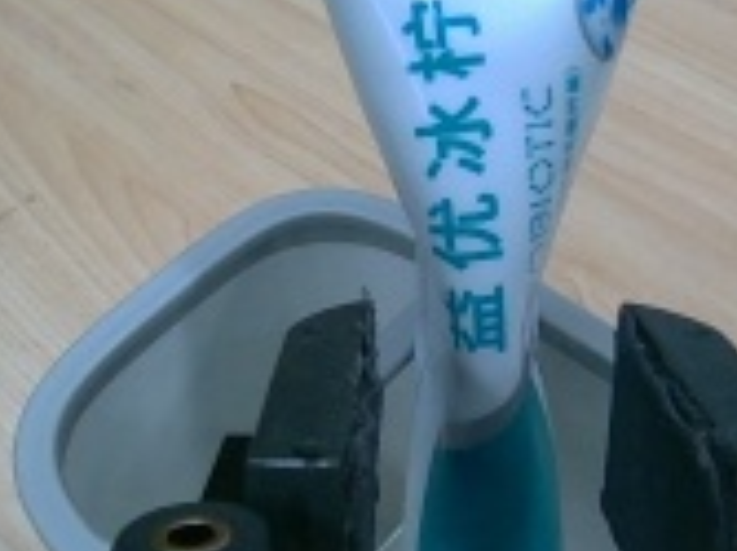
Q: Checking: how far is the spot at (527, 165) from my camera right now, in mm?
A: Roughly 82 millimeters from the viewpoint.
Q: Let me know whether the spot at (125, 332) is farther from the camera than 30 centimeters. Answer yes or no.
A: no
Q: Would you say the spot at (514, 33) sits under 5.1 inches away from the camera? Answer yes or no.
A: yes
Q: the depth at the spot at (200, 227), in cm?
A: The spot at (200, 227) sits about 30.6 centimeters away.
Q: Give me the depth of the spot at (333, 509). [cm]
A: I'd say 7.4 centimeters.
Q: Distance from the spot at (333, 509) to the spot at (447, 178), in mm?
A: They're about 29 millimeters apart.
